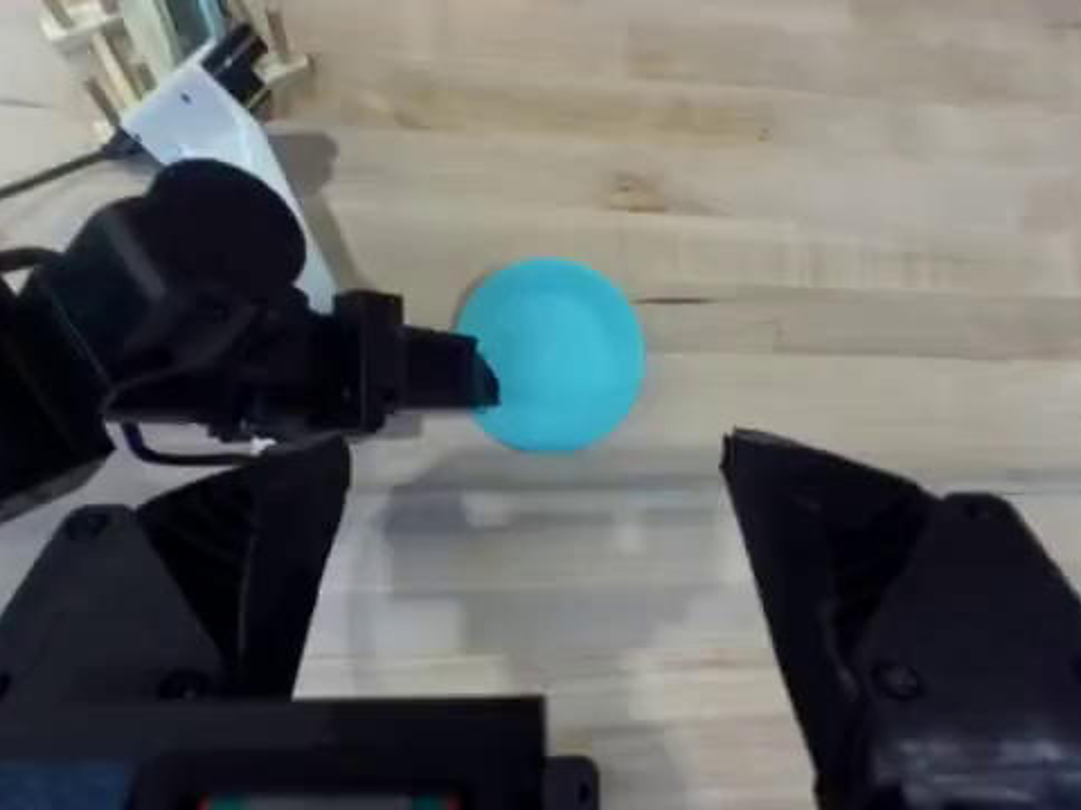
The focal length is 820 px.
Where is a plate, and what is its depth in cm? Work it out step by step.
Location: (561, 356)
Edge pixels: (533, 257), (575, 449)
Size in pixels = √((575 − 533)² + (449 − 257)²) = 197 px
Actual size ≈ 12.1 cm
Depth = focal length × actual size / size in pixels = 820 × 12.1 / 197 = 50.4 cm
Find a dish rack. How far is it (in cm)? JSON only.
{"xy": [138, 41], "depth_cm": 47.7}
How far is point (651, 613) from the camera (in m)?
0.50
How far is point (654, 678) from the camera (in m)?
0.50
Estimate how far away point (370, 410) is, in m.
0.37
